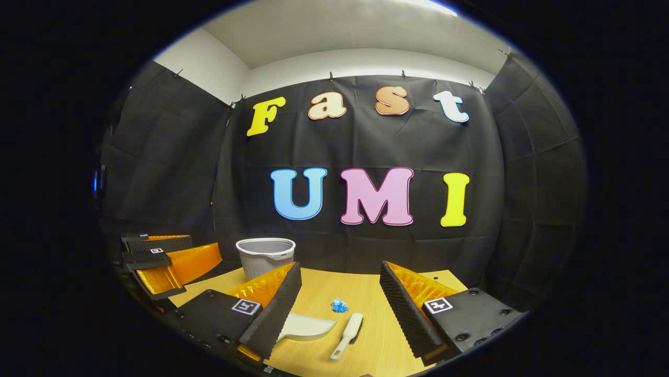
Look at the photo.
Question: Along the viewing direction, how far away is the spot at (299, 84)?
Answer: ~89.2 cm

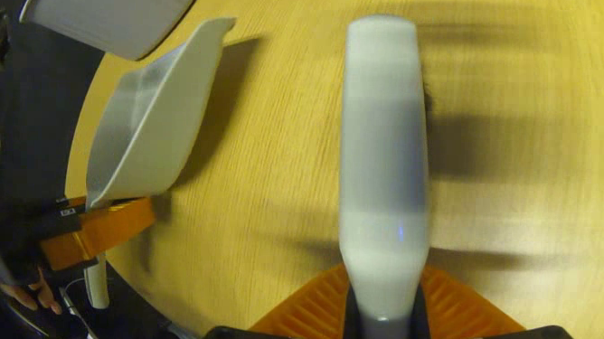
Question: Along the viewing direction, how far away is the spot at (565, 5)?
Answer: ~9.7 cm

